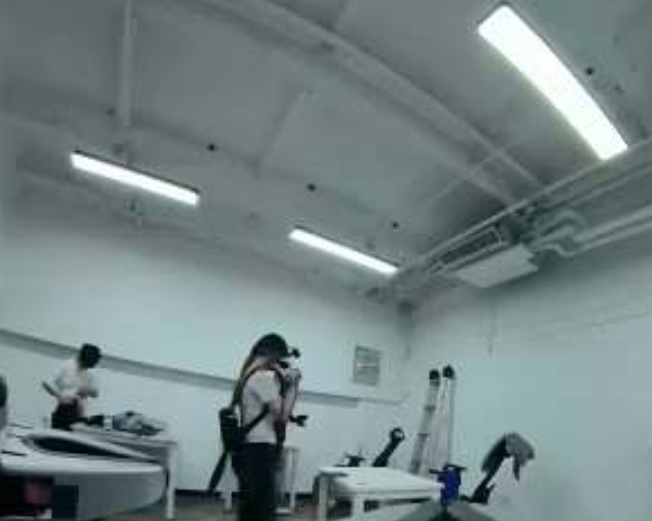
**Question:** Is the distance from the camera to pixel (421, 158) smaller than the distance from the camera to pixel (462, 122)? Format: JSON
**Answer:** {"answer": false}

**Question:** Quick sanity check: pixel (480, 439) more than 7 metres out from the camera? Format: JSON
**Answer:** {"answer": false}

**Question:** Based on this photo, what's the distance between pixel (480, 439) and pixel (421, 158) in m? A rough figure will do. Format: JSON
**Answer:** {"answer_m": 3.1}

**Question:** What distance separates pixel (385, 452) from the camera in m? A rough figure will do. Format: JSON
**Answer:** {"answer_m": 3.6}

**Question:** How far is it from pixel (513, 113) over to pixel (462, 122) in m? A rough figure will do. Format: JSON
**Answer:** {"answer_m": 0.5}

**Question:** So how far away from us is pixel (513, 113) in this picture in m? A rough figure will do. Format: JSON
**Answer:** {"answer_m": 2.5}

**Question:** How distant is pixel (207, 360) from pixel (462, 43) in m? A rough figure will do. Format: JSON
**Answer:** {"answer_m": 4.1}

